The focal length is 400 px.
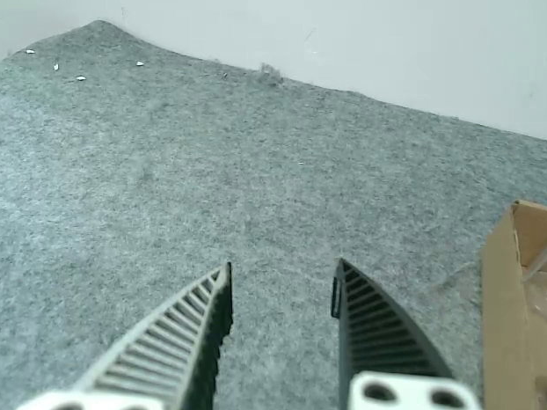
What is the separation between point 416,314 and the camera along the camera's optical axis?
10.20 inches

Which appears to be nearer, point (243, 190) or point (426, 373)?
point (426, 373)

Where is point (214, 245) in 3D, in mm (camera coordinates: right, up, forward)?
(-43, -29, 288)

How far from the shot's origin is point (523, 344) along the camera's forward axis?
195 mm

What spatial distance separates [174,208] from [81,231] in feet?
0.222

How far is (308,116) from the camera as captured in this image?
41.5cm

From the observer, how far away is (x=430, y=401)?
0.238 ft

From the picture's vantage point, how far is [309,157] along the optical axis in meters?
0.367

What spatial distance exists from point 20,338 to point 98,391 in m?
0.198

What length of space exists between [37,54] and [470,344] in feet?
1.725

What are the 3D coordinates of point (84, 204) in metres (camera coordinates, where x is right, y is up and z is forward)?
(-0.146, 0.000, 0.309)

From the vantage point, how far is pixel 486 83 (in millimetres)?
415

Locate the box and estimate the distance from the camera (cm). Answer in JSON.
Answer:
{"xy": [511, 294], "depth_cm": 22.7}

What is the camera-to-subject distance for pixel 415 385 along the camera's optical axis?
0.074m

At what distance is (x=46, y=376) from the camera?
8.56 inches

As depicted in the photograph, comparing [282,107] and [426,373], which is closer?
[426,373]

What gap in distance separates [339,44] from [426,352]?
1.379 feet

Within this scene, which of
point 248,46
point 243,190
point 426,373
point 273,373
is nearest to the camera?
point 426,373
